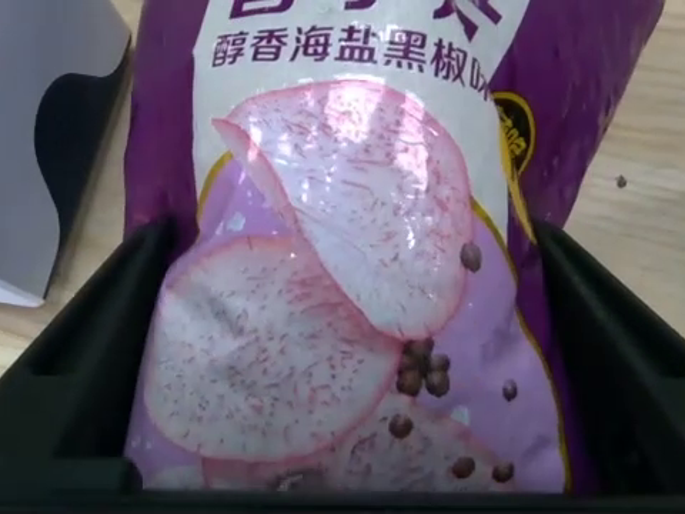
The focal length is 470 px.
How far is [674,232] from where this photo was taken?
0.164 m

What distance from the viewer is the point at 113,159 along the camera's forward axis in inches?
6.82

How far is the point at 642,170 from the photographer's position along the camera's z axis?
6.70 inches

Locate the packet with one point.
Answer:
[343,343]

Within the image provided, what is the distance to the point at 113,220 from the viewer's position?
0.539 feet

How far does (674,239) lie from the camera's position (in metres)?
0.163

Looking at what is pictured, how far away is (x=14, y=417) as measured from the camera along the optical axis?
0.209 feet

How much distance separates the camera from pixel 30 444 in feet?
0.196

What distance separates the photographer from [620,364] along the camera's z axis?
84mm
